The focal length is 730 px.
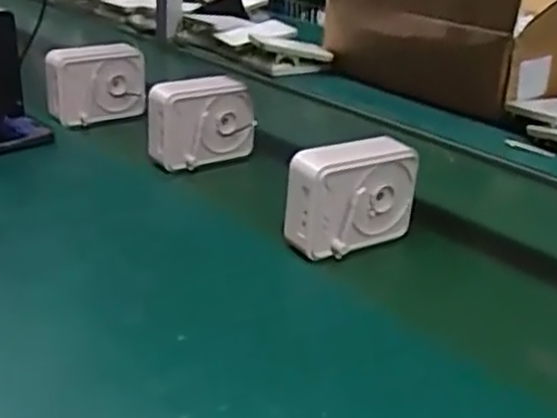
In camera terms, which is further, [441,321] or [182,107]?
[182,107]

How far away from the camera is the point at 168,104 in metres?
0.828

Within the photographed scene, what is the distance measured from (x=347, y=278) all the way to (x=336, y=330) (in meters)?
0.099

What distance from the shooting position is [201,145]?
85.6cm

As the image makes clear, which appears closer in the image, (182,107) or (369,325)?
(369,325)

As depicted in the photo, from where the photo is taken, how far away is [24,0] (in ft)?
6.072

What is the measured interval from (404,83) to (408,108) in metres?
0.052

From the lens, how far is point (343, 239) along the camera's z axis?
678 mm

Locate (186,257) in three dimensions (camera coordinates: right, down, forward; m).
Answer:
(-0.089, 0.047, 0.704)

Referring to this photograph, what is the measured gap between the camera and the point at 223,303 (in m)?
0.622

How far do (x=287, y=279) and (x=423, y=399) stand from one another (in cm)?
20.1

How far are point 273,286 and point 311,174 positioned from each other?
0.106m

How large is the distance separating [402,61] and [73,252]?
26.64 inches

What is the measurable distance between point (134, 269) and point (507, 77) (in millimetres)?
655

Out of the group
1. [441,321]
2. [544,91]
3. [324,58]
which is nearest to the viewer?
[441,321]

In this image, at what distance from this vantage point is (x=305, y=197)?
0.656 meters

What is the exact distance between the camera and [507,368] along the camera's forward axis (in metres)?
0.538

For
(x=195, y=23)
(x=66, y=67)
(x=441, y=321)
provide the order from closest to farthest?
1. (x=441, y=321)
2. (x=66, y=67)
3. (x=195, y=23)

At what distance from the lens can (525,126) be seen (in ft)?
3.415

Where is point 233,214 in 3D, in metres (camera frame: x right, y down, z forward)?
(-0.049, 0.006, 0.801)

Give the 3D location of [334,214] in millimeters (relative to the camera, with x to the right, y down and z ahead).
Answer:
(51, 5, 667)

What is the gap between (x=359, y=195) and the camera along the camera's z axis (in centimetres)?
66.6

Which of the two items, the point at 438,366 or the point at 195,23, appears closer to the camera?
the point at 438,366
